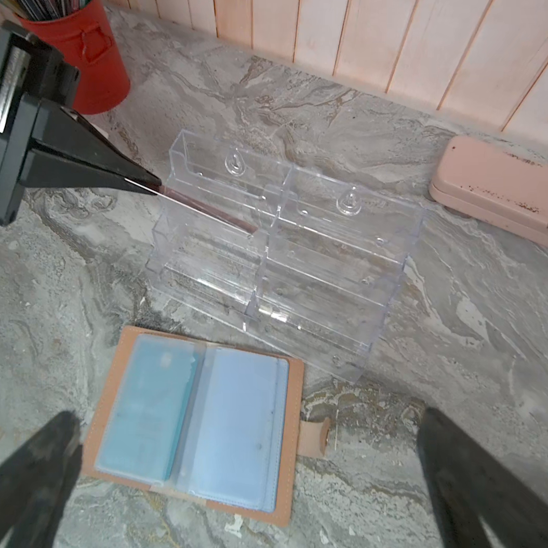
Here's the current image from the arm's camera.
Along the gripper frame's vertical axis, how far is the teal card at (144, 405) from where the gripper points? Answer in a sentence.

Move 150 mm down.

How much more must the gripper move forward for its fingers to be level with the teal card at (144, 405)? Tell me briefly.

About 127 mm.

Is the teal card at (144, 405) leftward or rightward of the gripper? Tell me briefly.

Hmm, left.

